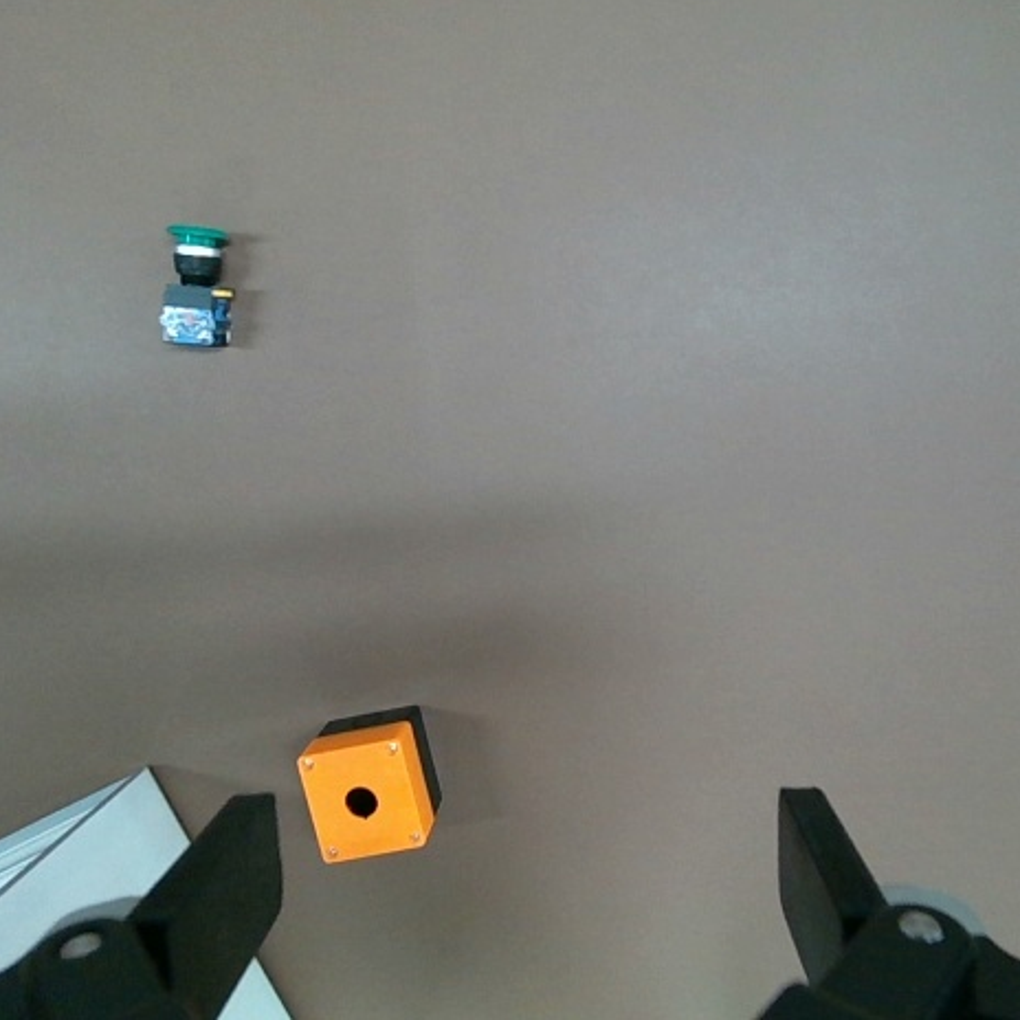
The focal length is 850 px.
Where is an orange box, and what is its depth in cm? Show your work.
Position in the image: (368, 772)
Edges: (306, 798), (433, 773)
Size in pixels = √((433 - 306)² + (798 - 773)²) = 129 px
Physical size ≈ 8.6 cm
Distance = focal length · physical size / size in pixels = 850 · 8.6 / 129 = 56.7 cm
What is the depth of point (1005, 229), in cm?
57.1
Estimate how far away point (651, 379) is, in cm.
59.0
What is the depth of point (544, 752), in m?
0.628
